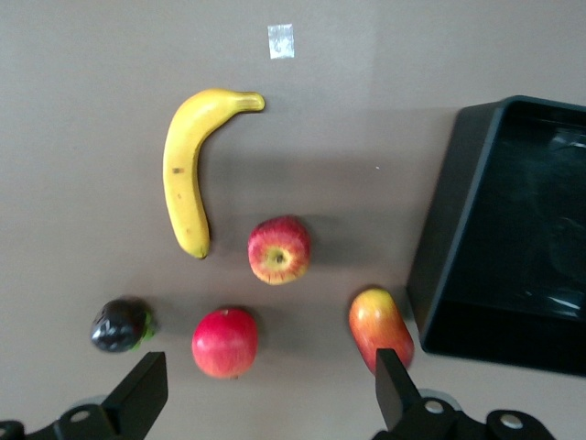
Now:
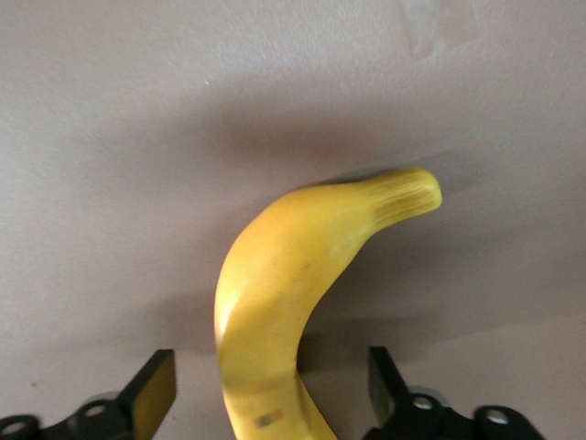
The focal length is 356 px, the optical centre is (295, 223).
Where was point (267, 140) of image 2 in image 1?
[209, 68]
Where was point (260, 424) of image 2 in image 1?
[174, 172]
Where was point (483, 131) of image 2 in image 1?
[287, 90]
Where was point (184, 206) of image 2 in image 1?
[170, 83]
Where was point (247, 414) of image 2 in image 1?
[170, 166]
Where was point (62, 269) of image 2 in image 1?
[111, 94]
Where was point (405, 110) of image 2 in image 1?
[261, 73]
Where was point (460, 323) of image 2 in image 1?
[268, 170]
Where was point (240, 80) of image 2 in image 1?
[205, 42]
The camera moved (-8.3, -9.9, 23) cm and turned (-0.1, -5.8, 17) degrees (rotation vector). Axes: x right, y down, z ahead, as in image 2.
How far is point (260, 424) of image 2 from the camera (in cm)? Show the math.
In image 1: (174, 172)
Lens distortion: small
Corrected for the turn = (174, 172) rotated by (0.1, 5.8, -17) degrees = (203, 204)
Shift in y = 204 - 424 = -220 px
Pixels from centre = 204 - 223 = -19 px
Depth = (focal length * move down - pixels from centre * move ahead) / shift = (356 * (-9.9) - (-19) * 23) / (-220) = (-3524.4 - (-437)) / (-220) = -3087.4 / (-220) = 14.0 cm
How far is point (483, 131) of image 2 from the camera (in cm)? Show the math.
In image 1: (287, 90)
Lens distortion: small
Corrected for the turn = (287, 90) rotated by (0.1, 5.8, -17) degrees = (284, 92)
Shift in x = 284 - 483 = -199 px
Pixels from centre = 284 - 295 = -11 px
Depth = (focal length * move right - pixels from centre * move ahead) / shift = (356 * (-8.3) - (-11) * 23) / (-199) = (-2954.8 - (-253)) / (-199) = -2701.8 / (-199) = 13.6 cm
